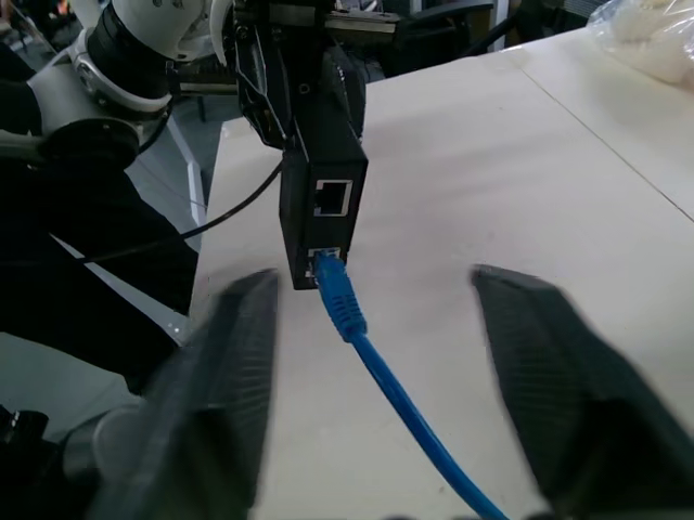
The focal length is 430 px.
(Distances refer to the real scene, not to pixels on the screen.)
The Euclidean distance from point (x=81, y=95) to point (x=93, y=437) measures 28.3 cm.
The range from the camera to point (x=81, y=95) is 26.9 cm.
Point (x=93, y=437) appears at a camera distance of 36.9 cm.
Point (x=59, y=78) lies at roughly 26.8 cm from the camera.
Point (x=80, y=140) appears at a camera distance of 27.4 cm.
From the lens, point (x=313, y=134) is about 13.9 cm away.
